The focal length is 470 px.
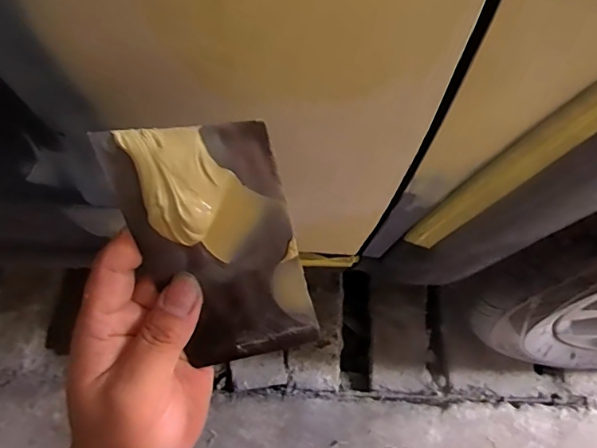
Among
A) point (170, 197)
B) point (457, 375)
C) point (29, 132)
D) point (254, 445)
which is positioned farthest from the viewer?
point (457, 375)

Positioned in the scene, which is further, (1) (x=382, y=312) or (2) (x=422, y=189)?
(1) (x=382, y=312)

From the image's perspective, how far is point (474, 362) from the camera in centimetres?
90.1

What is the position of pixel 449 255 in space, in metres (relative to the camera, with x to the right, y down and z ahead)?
(0.138, 0.029, 0.436)

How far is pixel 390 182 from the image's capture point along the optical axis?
339 millimetres

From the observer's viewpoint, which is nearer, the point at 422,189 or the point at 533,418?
the point at 422,189

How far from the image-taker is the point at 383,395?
2.906 ft

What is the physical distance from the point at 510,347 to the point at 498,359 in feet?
0.77

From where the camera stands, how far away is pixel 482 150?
30.7cm

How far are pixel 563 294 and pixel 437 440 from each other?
1.339ft

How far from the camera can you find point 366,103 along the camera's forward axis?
0.871 feet

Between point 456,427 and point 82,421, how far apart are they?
2.450ft

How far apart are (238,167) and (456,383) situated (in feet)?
2.66

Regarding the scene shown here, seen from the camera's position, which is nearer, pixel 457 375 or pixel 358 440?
pixel 358 440

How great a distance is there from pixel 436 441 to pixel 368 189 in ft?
2.03

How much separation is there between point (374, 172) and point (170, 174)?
16.5 cm

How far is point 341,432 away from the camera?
79.9 centimetres

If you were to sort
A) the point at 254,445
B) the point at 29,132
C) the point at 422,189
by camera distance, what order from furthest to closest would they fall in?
the point at 254,445
the point at 422,189
the point at 29,132

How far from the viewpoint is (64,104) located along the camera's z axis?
0.894 feet

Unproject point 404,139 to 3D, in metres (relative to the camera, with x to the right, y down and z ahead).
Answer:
(0.065, -0.052, 0.291)

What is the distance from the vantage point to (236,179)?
21.5 cm

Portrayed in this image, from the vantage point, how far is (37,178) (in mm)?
329

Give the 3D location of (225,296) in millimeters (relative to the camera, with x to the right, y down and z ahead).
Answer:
(-38, 37, 243)
